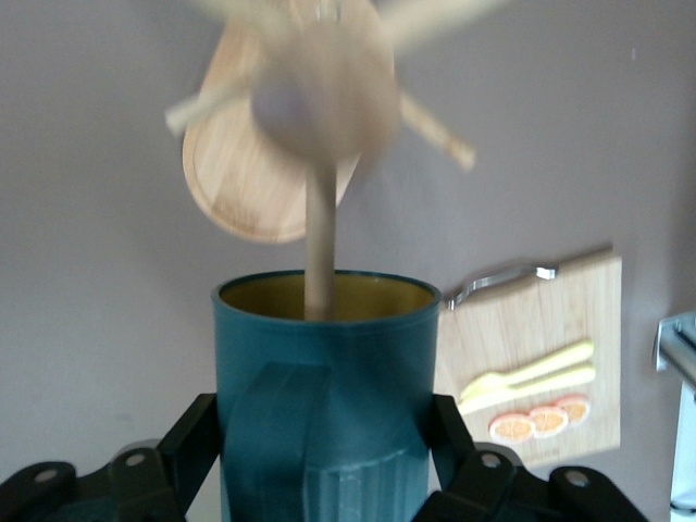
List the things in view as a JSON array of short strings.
["teal mug", "wooden mug tree", "round wooden board", "rectangular cutting board with a metal handle", "yellow fork", "yellow knife", "orange slices", "black gripper fingers", "metallic object at the right edge", "grey surface"]
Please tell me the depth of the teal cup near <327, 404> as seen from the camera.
11.0 centimetres.
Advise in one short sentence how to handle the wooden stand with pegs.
Move slowly around its pegs and avoid bumping them, so the stand doesn't tip over.
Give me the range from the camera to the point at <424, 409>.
13.3 centimetres.
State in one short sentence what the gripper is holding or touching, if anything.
The gripper's black fingers are on either side of a teal mug and appear to be holding it.
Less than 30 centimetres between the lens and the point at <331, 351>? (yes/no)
Yes.
